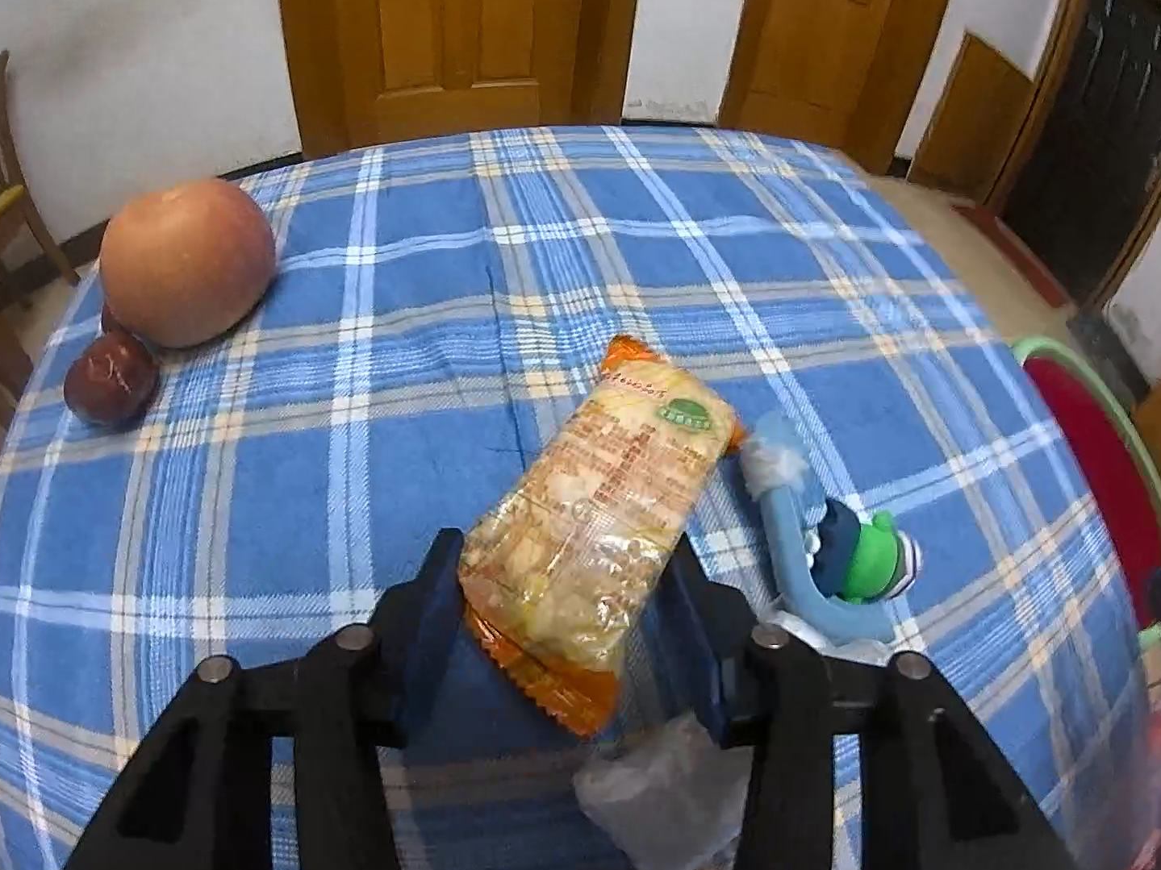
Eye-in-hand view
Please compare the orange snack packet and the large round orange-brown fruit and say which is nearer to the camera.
the orange snack packet
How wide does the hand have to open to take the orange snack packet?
38 mm
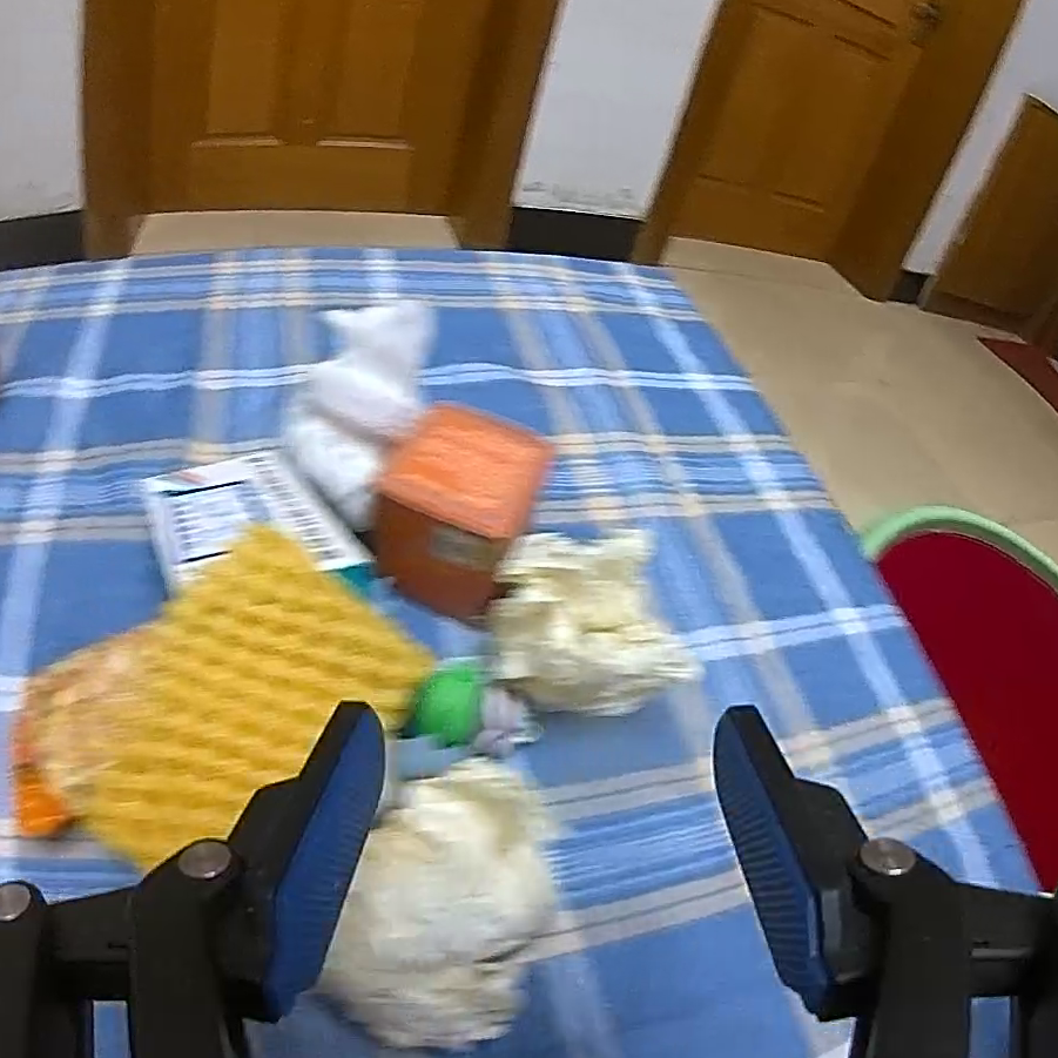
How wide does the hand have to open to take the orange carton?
44 mm
